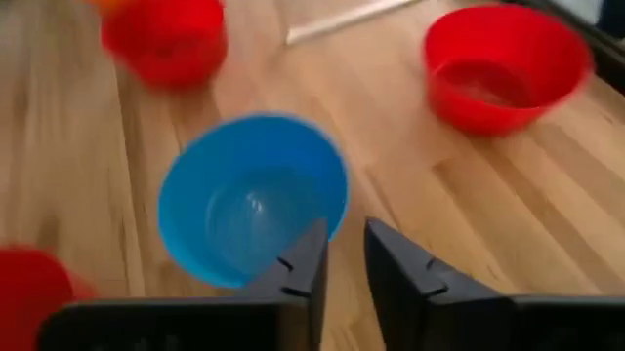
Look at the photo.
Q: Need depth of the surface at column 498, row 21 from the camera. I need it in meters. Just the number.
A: 0.269
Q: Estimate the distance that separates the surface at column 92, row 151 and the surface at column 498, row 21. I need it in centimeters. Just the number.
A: 36.8
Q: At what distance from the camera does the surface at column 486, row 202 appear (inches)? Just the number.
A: 8.8
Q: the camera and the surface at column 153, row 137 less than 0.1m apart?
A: No
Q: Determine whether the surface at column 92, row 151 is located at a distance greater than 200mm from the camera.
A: Yes
